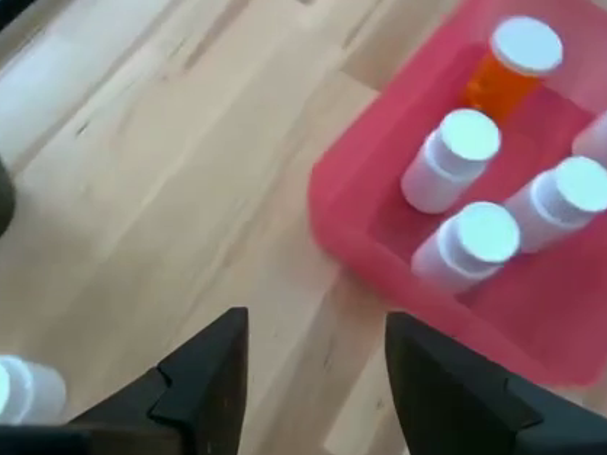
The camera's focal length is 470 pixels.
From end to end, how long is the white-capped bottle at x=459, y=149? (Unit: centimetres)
About 7.4 centimetres.
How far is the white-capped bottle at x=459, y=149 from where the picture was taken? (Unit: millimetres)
Looks like 270 millimetres.
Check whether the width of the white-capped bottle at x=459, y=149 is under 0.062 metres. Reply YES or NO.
YES.
